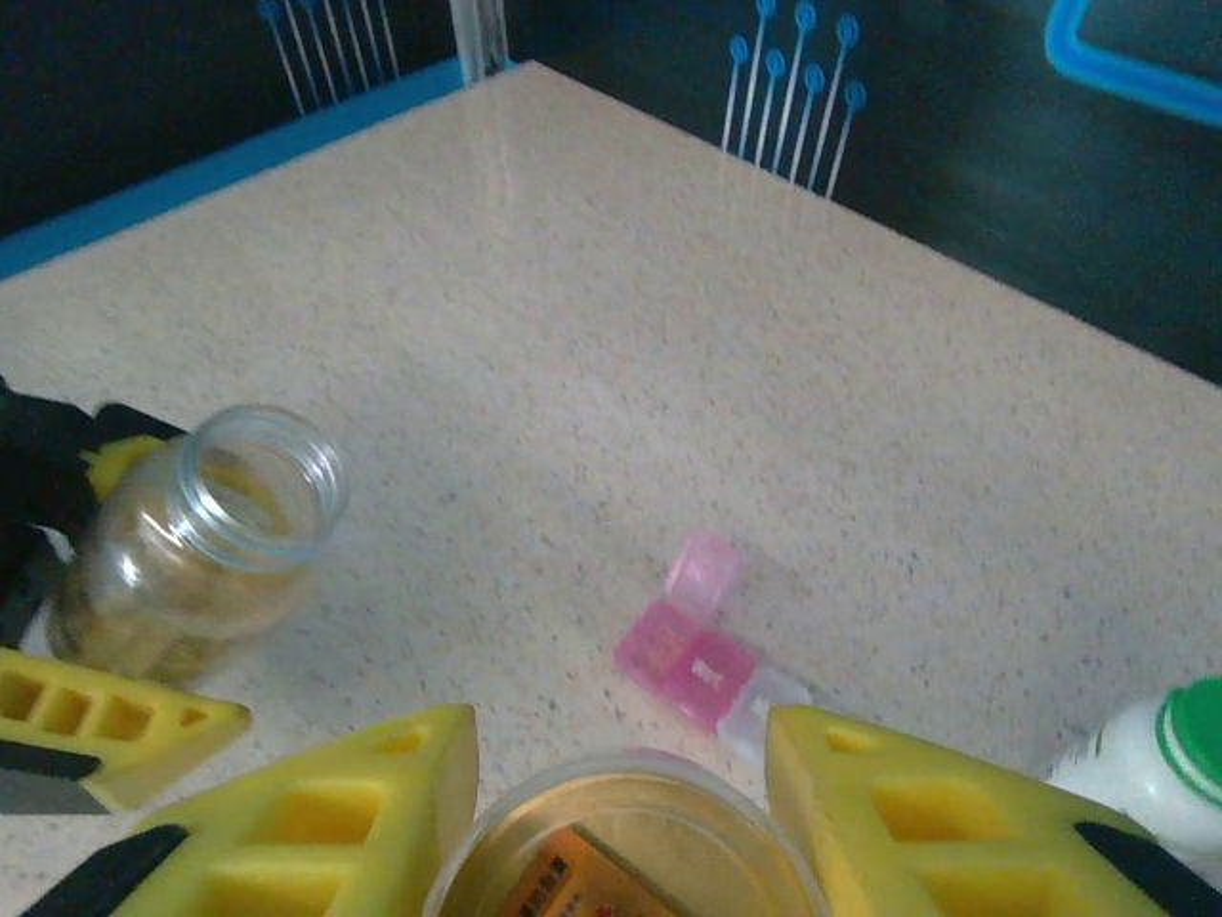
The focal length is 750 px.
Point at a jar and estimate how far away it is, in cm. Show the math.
Pixel: (193, 554)
Edges: (105, 500), (300, 597)
Apparent size = sqrt((300 - 105)**2 + (597 - 500)**2) = 218 px
Physical size ~ 4.8 cm
Distance = focal length * physical size / apparent size = 750 * 4.8 / 218 = 16.5 cm
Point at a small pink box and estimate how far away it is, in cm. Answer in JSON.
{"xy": [688, 660], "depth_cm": 34.1}
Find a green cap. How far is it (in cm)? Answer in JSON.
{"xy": [1169, 763], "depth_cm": 24.2}
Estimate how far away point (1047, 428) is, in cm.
45.8
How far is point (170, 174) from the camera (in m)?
0.657
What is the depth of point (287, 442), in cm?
16.9
